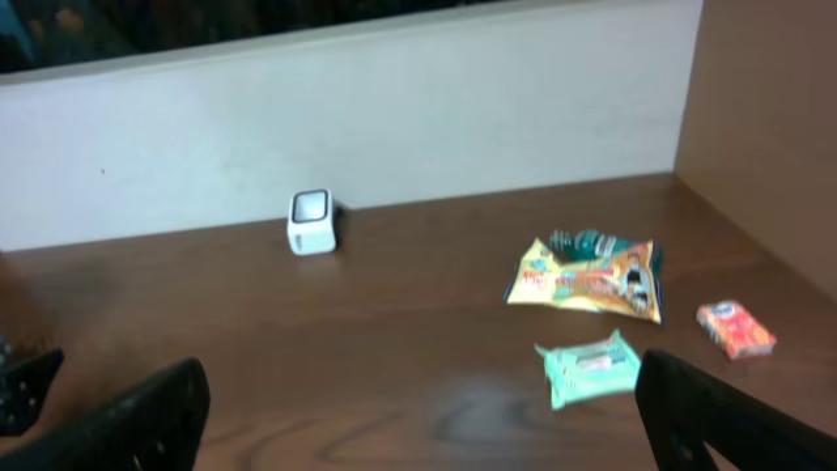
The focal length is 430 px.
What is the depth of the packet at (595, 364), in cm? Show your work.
True span ≈ 11.6 cm
Edge pixels: (547, 377), (635, 355)
Span in pixels = √((635 − 547)² + (377 − 355)²) = 91 px
Distance = focal length × true span ÷ span in pixels = 430 × 11.6 ÷ 91 = 54.8 cm
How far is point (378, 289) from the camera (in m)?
0.730
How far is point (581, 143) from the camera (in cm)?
89.9
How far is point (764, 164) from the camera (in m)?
0.680
